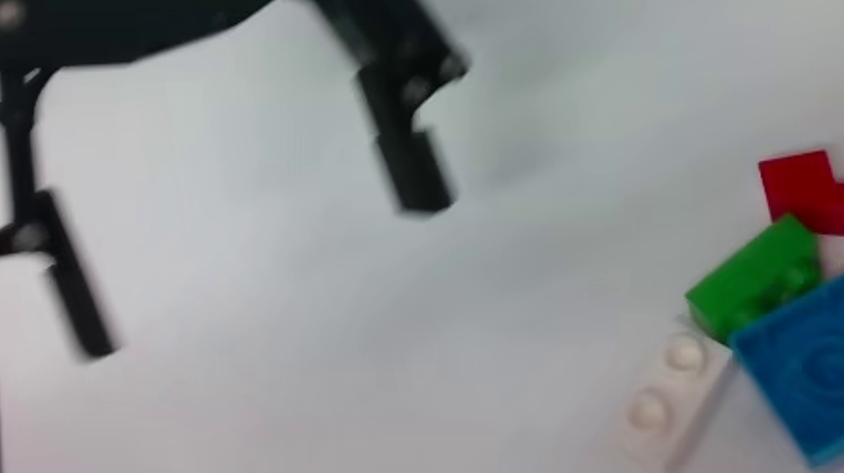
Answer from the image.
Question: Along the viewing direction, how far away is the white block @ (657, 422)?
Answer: The white block @ (657, 422) sits about 26.3 centimetres away.

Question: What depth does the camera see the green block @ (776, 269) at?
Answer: Roughly 26.3 centimetres from the viewpoint.

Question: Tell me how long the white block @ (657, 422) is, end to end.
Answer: That's around 3.3 centimetres.

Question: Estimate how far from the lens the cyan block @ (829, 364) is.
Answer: Estimated at 24.9 centimetres.

